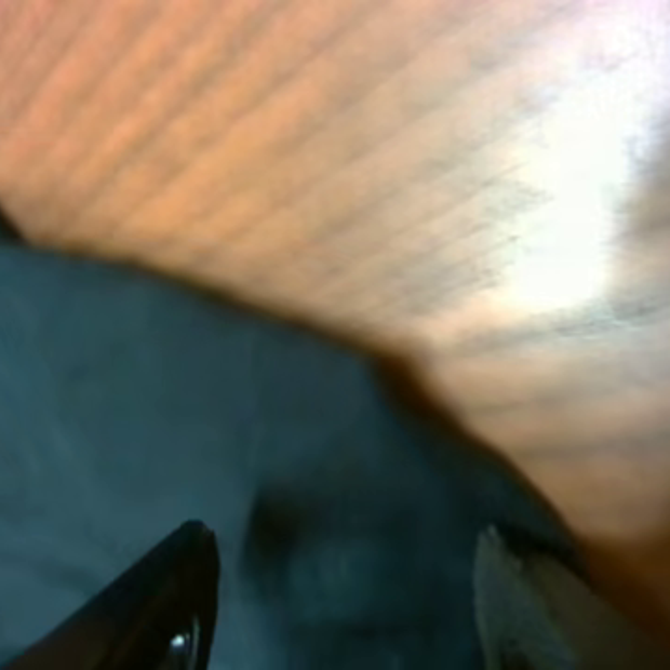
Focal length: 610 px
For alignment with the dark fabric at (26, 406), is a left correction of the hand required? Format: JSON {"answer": true}
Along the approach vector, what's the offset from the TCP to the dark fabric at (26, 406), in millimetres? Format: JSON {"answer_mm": 62}
